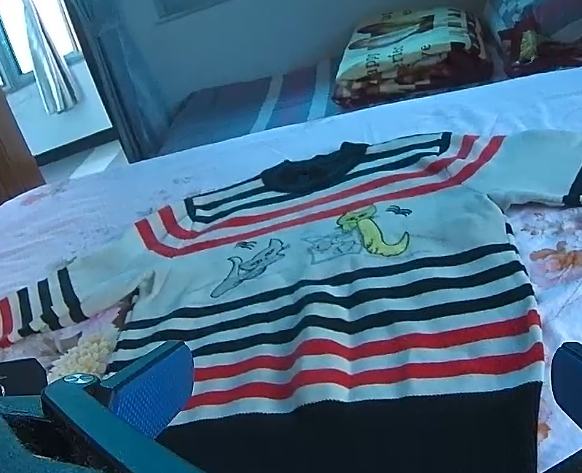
1. the depth at point (409, 368), in cm?
Roughly 43 cm from the viewpoint.
2. Are the camera and point (280, 297) separated by more than 40 cm?
Yep.
3. So how far away from us is point (353, 155) in this picture, in cm?
Approximately 78 cm.
4. Estimate how far from the lens point (245, 130) is. Measure in cm.
184 cm from the camera.
